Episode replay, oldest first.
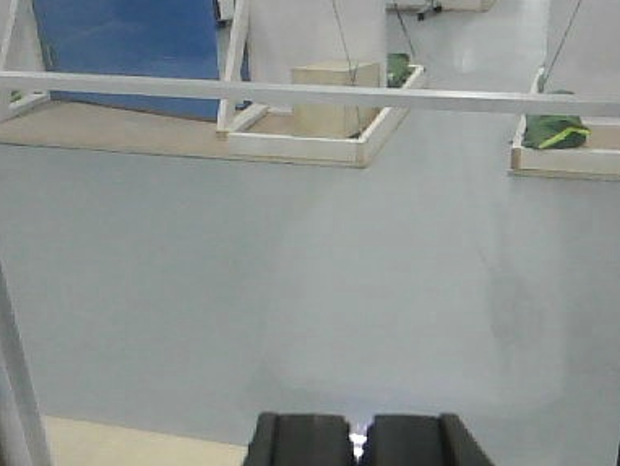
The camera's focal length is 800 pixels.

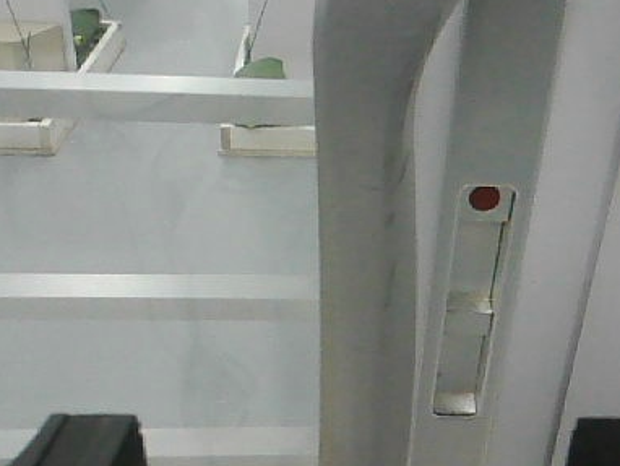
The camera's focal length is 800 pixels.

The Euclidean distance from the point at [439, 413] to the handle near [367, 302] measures nine centimetres.
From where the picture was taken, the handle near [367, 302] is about nineteen centimetres away.
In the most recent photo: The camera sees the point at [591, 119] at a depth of twenty-two centimetres.
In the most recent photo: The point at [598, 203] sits twenty-three centimetres from the camera.
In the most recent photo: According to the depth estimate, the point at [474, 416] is twenty-six centimetres from the camera.
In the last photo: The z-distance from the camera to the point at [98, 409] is thirty-two centimetres.
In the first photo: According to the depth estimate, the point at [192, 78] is fifty-six centimetres from the camera.
